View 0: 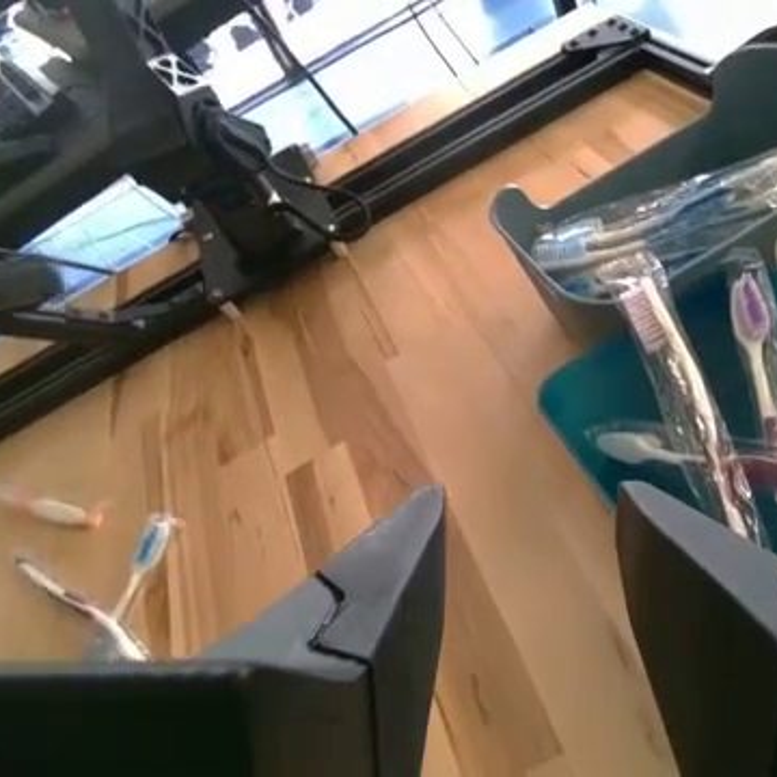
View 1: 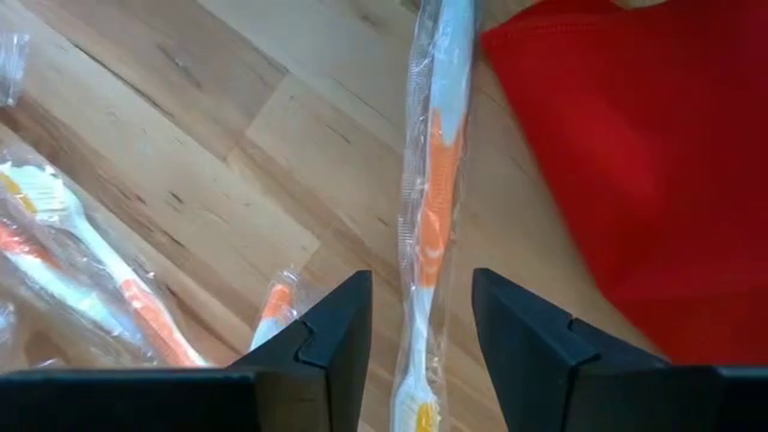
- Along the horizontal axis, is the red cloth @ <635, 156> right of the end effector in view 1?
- yep
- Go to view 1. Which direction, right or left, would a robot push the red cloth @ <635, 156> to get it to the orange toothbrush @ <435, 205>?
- left
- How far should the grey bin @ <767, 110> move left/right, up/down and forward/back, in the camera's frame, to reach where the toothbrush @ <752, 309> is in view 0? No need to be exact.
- 59 millimeters left, 136 millimeters down, 125 millimeters back
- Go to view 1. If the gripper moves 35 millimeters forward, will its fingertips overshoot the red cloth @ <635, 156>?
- yep
